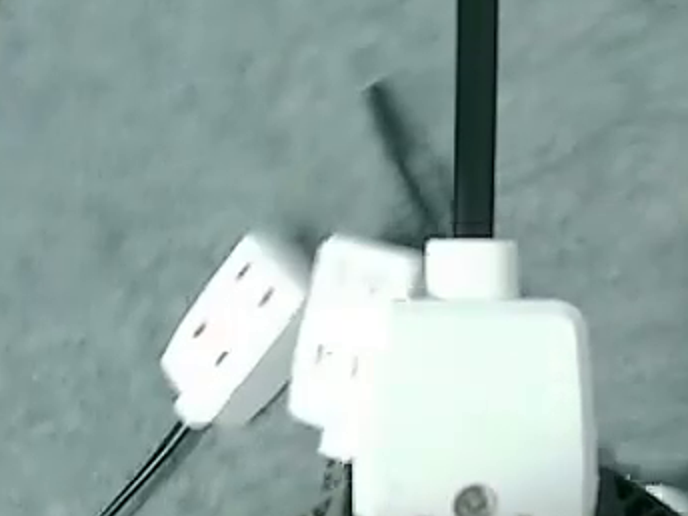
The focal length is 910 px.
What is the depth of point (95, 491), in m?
0.320
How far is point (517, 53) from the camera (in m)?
0.248
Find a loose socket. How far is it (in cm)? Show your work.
Position in the image: (231, 329)
Endpoints: (184, 424), (301, 250)
Size in pixels = sqrt((301 - 184)^2 + (424 - 250)^2) = 210 px
Physical size ≈ 6.2 cm
Distance = focal length * physical size / size in pixels = 910 * 6.2 / 210 = 26.9 cm
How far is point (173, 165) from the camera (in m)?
0.324
